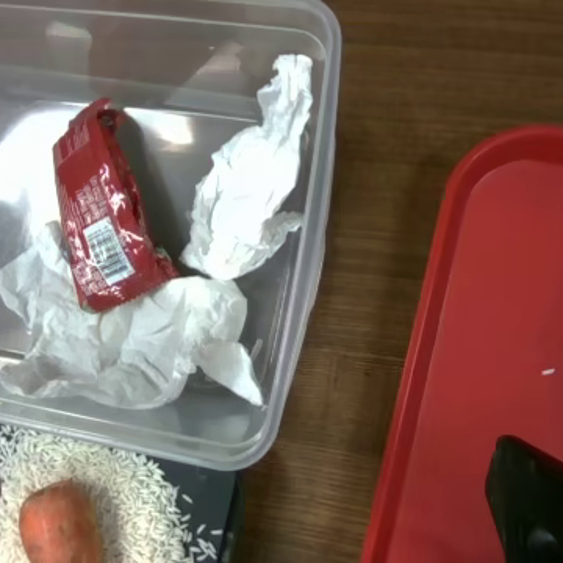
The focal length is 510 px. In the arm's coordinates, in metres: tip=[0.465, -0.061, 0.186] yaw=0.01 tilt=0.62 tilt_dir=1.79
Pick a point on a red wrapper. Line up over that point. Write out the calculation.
Red wrapper: pixel (122, 268)
Going straight down, the gripper lands at: (278, 413)
Offset right in the image ≈ -0.085 m
Offset up in the image ≈ 0.065 m
Image right, in the arm's axes = (cos(yaw), sin(yaw)) = (cos(0.01), sin(0.01)) = (1.000, 0.010)
Image up, in the arm's axes = (-sin(yaw), cos(yaw)) = (-0.010, 1.000)
Move = offset right * image right + offset up * image up = -0.085 * (1.000, 0.010) + 0.065 * (-0.010, 1.000) = (-0.086, 0.064) m
New position = tip + move = (0.465, -0.061) + (-0.086, 0.064) = (0.379, 0.003) m
Length of the move = sqrt((-0.086)^2 + 0.064^2) = 0.107 m
Lined up before the move (within 0.02 m)? 0.107 >= 0.02, so no
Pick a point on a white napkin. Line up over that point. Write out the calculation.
White napkin: pixel (236, 227)
Going straight down, the gripper lands at: (278, 413)
Offset right in the image ≈ -0.025 m
Offset up in the image ≈ 0.084 m
Image right, in the arm's axes = (cos(yaw), sin(yaw)) = (cos(0.01), sin(0.01)) = (1.000, 0.010)
Image up, in the arm's axes = (-sin(yaw), cos(yaw)) = (-0.010, 1.000)
Move = offset right * image right + offset up * image up = -0.025 * (1.000, 0.010) + 0.084 * (-0.010, 1.000) = (-0.026, 0.084) m
New position = tip + move = (0.465, -0.061) + (-0.026, 0.084) = (0.439, 0.023) m
Length of the move = sqrt((-0.026)^2 + 0.084^2) = 0.088 m
Lined up before the move (within 0.02 m)? 0.088 >= 0.02, so no
